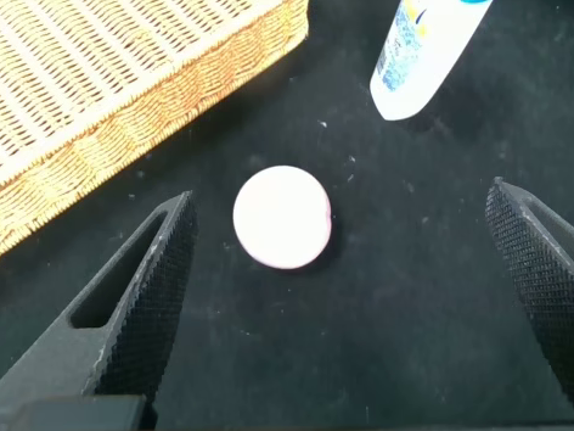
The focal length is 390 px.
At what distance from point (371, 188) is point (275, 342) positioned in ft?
0.440

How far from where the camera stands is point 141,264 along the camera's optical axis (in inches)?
3.52

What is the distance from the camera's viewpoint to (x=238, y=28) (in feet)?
0.855

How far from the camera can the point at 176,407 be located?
254mm

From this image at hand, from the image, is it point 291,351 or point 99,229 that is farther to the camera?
point 99,229

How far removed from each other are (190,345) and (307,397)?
0.084 metres

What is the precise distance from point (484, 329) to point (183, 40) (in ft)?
0.935

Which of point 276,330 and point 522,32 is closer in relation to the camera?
point 276,330

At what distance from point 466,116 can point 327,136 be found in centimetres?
12.2

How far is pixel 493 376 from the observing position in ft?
0.864

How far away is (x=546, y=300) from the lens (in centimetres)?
9.0

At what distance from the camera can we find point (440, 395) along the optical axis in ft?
0.846

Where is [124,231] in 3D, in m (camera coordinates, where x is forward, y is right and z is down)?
(0.288, -0.116, 0.012)

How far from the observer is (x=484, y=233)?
295 millimetres

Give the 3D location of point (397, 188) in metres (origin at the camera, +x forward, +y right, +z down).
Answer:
(0.302, 0.086, -0.021)

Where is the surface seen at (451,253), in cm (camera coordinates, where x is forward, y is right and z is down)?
(28.8, 12.4, 2.9)

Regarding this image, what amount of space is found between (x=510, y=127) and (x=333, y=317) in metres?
0.221

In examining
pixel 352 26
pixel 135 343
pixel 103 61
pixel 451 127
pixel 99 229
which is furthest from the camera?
pixel 352 26

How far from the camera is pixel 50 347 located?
0.230ft

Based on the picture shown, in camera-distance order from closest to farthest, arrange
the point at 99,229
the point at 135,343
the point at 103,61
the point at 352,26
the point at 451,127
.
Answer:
the point at 135,343
the point at 103,61
the point at 99,229
the point at 451,127
the point at 352,26

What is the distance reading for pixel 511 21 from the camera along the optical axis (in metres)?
0.360

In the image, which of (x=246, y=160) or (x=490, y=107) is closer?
(x=246, y=160)

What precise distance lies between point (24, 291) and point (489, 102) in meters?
0.386
